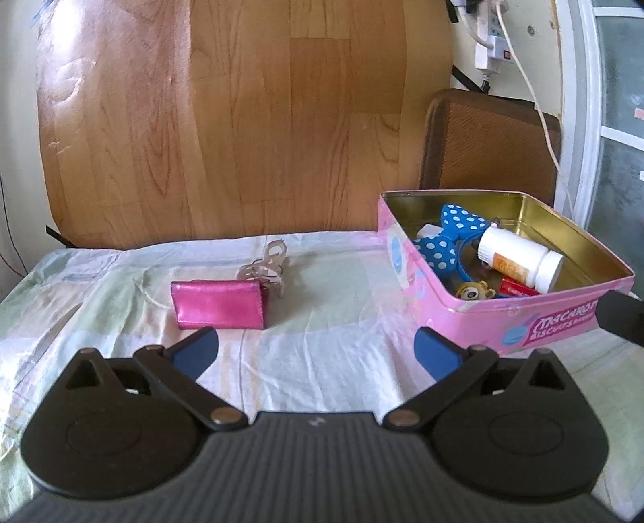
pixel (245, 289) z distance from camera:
11.3 in
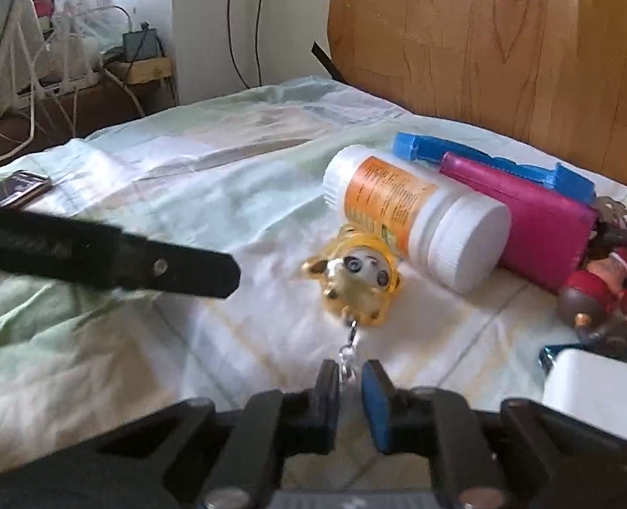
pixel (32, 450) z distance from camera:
5.1 in
